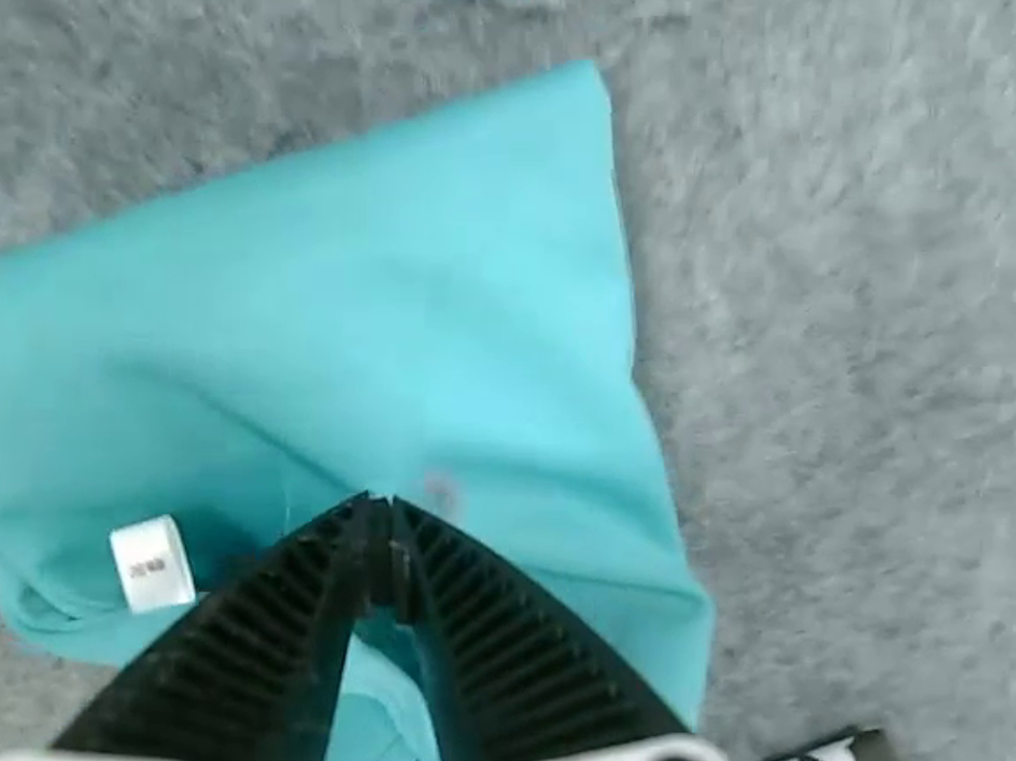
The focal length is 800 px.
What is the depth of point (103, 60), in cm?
14.9
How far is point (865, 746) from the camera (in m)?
0.216
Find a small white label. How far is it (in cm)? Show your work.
Pixel: (148, 554)
Endpoints: (140, 524), (164, 607)
Span in pixels = √((164 - 140)² + (607 - 524)²) = 86 px
True span ≈ 1.7 cm
Distance from the camera = focal length · true span / span in pixels = 800 · 1.7 / 86 = 15.8 cm
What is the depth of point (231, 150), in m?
0.156
